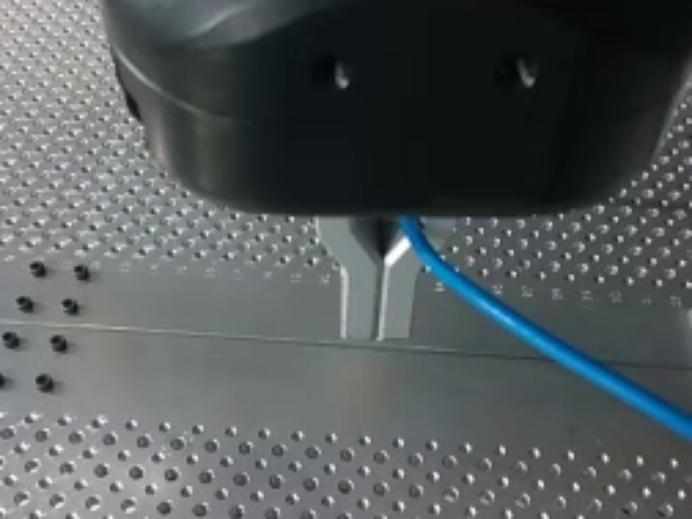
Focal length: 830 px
Prompt: Would you say point x=547, y=385 sits under 22 cm away from the camera?
Response: no

Prompt: Give the depth of point x=177, y=234 relative to the camera.
Response: Estimated at 59.8 cm.

Prompt: Let me know the depth of point x=594, y=352.
Response: It's about 54.7 cm away.

Prompt: Is the gap between the camera and point x=339, y=481 smaller than 120 cm?
Response: yes

Prompt: What is the true 3D distance from point x=380, y=377 to point x=594, y=352?
Response: Somewhere around 14.2 cm.

Prompt: Please tell me the depth of point x=127, y=341 as seen from the camera.
Response: Approximately 53.3 cm.

Prompt: distance from camera to point x=380, y=377?
Response: Close to 52.5 cm.

